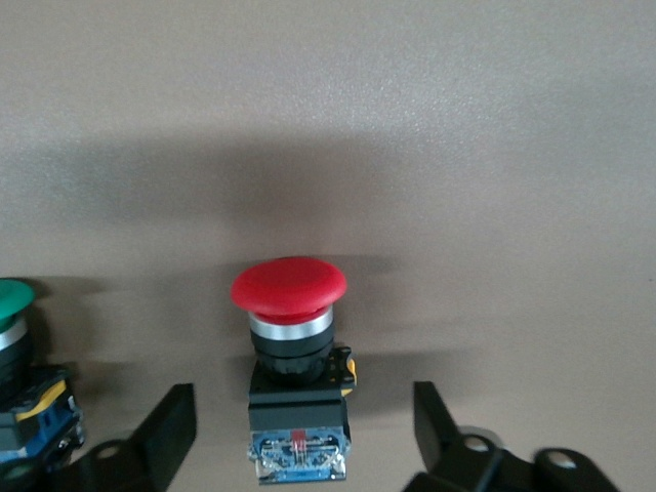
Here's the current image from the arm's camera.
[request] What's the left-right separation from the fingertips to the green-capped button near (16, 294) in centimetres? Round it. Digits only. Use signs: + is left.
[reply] +11
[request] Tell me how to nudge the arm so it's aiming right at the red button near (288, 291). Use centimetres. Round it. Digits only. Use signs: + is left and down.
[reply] (+0, -5)
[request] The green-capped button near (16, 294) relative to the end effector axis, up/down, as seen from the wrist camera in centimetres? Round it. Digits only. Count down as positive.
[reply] -4
